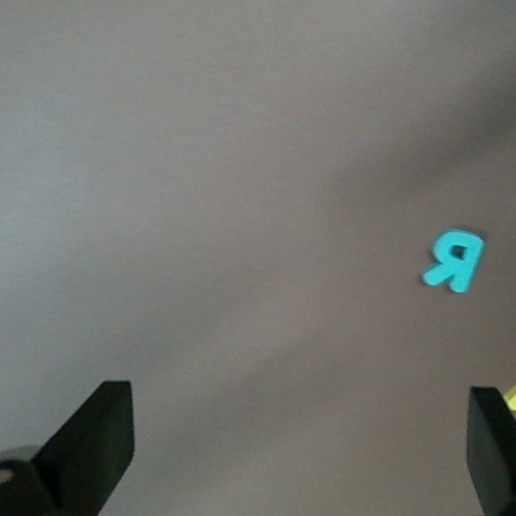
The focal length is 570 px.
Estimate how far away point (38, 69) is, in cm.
29.8
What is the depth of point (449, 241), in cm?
32.3
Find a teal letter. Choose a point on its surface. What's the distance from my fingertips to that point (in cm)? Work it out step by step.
Where the fingertips would meet: at (301, 414), depth: about 16.4 cm
Teal letter: at (457, 250), depth: about 32.9 cm
Forward = object depth - fingertip depth = 32.9 - 16.4 = 16.5 cm
Right of the fingertips: about 8.0 cm
Down from the fingertips: about -3.2 cm
Total distance = sqrt(forward^2 + right^2 + down^2) = sqrt(16.5^2 + 8.0^2 + (-3.2)^2) = 18.6 cm
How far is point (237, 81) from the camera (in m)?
0.304
